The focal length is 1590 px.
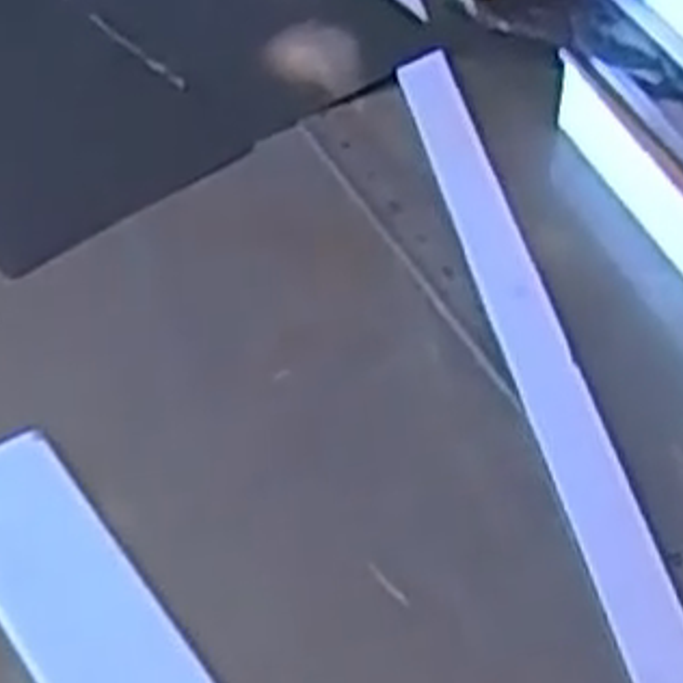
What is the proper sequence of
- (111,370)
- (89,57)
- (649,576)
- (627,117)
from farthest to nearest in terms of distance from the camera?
(89,57) > (627,117) > (111,370) > (649,576)

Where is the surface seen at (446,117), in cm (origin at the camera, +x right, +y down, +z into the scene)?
(5.4, -11.6, 82.4)

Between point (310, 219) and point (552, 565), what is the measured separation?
21.6cm

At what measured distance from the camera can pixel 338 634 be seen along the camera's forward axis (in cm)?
62.6

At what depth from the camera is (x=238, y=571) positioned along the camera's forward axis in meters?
0.644

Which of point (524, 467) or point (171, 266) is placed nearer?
point (524, 467)

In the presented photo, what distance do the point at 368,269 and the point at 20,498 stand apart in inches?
7.16

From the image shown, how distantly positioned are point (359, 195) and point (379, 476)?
15.3 centimetres

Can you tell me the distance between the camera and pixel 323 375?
698 millimetres

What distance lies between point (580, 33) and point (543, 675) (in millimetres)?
394

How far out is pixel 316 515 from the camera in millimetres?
656

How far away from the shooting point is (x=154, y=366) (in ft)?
2.316

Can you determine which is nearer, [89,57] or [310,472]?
[310,472]

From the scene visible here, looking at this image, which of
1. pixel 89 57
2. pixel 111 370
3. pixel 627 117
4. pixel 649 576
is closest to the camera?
pixel 649 576

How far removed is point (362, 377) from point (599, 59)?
0.263 metres

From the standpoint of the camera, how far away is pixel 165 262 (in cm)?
74.1

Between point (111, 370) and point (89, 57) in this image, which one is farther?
point (89, 57)

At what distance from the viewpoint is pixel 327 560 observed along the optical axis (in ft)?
2.113

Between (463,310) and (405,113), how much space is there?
0.149 metres

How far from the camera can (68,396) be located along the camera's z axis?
0.692 meters

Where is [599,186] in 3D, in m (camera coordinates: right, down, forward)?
(0.128, -0.076, 0.785)

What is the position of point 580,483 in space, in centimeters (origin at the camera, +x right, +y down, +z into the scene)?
(9.7, 5.7, 65.1)

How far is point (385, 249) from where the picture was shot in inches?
28.89
